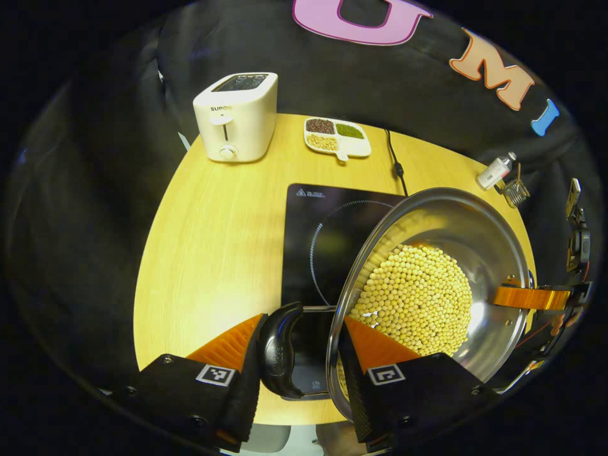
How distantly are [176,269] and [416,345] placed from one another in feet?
1.08

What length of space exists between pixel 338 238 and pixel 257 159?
0.816 ft

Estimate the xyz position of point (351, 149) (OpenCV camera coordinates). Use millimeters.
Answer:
(107, -200, 412)

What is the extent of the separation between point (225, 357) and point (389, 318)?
0.15 metres

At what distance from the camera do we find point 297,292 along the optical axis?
225 mm

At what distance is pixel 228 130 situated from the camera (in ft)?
0.94

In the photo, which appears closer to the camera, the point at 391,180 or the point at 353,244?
the point at 353,244

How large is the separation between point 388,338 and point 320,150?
39.7 centimetres

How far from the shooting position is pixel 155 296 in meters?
0.23

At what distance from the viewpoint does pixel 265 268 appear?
27.7cm

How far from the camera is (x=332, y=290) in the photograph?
0.23 metres

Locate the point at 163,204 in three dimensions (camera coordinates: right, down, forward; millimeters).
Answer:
(-254, -49, 303)

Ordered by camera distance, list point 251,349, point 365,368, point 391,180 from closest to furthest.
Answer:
point 365,368
point 251,349
point 391,180

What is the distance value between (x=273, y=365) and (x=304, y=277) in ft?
0.48

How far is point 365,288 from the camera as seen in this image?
179mm

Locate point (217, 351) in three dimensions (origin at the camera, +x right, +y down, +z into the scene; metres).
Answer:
(-0.045, 0.074, 0.081)

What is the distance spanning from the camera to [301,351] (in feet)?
0.61

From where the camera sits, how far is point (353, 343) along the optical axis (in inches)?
3.62

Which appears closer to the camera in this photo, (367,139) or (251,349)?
(251,349)

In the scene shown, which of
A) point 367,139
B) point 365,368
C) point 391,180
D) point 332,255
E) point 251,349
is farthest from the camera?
point 367,139

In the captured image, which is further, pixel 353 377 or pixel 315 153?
pixel 315 153

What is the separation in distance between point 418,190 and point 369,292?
0.34 meters

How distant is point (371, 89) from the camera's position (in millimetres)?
375
